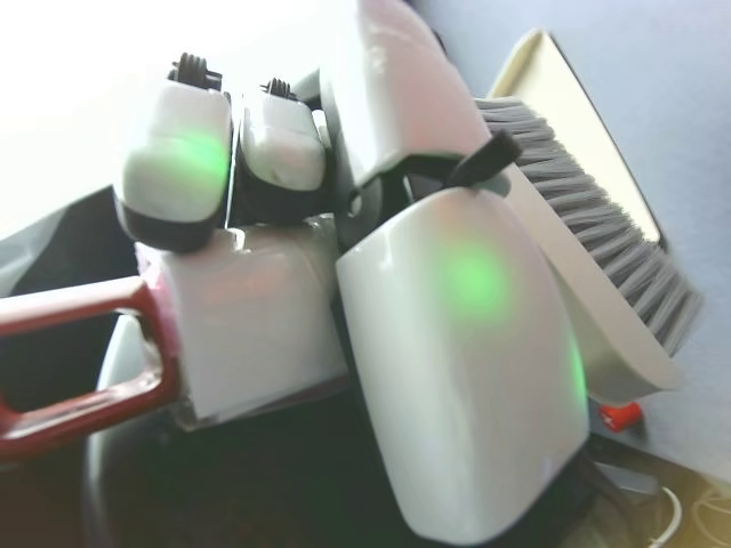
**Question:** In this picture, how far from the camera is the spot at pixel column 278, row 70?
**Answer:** approximately 44.1 cm

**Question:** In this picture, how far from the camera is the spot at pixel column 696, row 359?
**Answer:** approximately 26.1 cm

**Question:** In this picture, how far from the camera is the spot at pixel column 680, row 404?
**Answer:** approximately 29.6 cm

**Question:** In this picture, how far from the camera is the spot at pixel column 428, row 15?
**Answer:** approximately 39.7 cm

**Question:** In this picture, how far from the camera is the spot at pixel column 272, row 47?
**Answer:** approximately 42.4 cm

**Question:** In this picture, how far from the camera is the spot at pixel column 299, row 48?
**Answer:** approximately 44.0 cm

